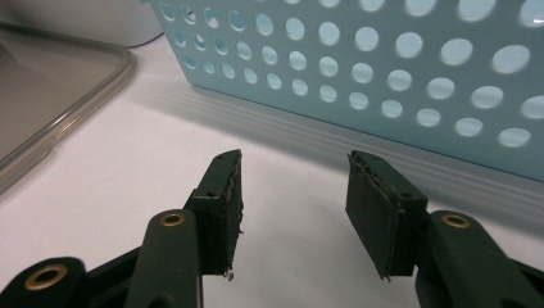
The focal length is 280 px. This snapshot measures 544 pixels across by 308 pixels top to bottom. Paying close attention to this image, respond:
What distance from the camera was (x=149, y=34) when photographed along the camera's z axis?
23.8cm

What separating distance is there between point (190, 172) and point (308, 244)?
0.231ft

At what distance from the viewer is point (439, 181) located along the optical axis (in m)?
0.122

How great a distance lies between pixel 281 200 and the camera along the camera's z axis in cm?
12.6

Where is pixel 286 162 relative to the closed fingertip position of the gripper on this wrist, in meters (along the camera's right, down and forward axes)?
(-0.001, -0.002, 0.028)

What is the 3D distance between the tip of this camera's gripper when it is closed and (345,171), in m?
0.033

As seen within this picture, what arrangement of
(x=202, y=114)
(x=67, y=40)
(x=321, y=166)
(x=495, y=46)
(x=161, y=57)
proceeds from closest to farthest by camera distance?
(x=495, y=46) < (x=321, y=166) < (x=202, y=114) < (x=161, y=57) < (x=67, y=40)

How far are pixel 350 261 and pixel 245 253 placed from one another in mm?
41

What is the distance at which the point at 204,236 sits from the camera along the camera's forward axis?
0.072 meters

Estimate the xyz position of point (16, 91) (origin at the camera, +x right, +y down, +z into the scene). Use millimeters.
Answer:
(-198, -48, 215)

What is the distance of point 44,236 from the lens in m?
0.131

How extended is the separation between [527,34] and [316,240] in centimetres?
9.5

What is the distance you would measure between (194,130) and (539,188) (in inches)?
6.52

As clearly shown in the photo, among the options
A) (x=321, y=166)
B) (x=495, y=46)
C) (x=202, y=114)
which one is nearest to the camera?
(x=495, y=46)

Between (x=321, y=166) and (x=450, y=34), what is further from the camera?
(x=321, y=166)

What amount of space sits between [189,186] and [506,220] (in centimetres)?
13.6

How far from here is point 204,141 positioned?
0.157 metres

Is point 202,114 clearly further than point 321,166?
Yes

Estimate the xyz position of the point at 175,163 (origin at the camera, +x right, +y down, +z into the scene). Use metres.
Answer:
(-0.051, 0.005, 0.149)

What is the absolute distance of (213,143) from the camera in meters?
0.155

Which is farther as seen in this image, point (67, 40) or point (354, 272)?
point (67, 40)

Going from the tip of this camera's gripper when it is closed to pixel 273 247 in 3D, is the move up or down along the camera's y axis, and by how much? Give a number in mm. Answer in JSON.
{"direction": "down", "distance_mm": 31}

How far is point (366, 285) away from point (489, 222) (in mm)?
55

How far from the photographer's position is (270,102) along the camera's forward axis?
0.532ft

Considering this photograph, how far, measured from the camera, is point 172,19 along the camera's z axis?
0.150m

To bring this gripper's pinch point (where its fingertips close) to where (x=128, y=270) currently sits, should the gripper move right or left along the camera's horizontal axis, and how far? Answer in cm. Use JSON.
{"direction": "left", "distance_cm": 4.1}

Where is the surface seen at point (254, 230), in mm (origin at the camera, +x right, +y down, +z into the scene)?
(-7, 33, 119)
